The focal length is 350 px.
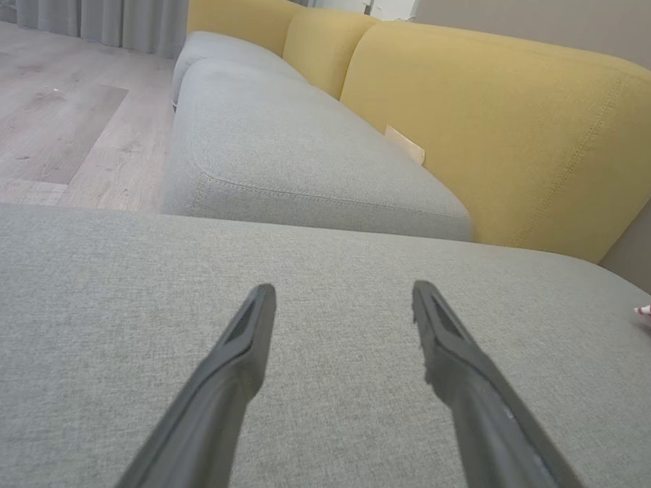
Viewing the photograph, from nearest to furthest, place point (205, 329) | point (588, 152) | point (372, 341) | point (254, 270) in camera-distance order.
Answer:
point (205, 329), point (372, 341), point (254, 270), point (588, 152)

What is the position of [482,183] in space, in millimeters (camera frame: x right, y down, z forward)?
(337, -130, 748)

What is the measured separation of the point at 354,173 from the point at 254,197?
19.3 cm

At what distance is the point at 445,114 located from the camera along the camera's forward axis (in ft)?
2.917

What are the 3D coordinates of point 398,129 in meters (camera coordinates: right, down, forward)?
(0.219, -0.344, 1.073)

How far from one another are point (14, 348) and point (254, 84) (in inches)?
38.50

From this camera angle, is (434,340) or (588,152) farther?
(588,152)

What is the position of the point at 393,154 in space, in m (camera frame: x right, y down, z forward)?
(0.160, -0.209, 0.832)

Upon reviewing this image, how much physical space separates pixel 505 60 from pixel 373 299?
2.458 ft

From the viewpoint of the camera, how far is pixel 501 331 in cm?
27.1

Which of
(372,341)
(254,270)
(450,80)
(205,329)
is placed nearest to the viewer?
(205,329)

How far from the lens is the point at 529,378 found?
0.231 meters

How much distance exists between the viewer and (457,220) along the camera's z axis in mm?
675

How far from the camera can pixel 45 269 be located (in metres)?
0.214

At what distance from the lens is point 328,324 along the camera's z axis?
0.229 metres

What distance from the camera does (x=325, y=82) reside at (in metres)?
1.625

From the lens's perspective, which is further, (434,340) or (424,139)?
(424,139)

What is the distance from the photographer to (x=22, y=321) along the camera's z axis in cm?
17.7

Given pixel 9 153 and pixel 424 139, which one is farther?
pixel 9 153

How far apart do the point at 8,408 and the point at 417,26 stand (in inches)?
52.81

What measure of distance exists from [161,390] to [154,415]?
1.3 cm

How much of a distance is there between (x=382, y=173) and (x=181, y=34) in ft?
10.457

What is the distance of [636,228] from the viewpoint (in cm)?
72.1
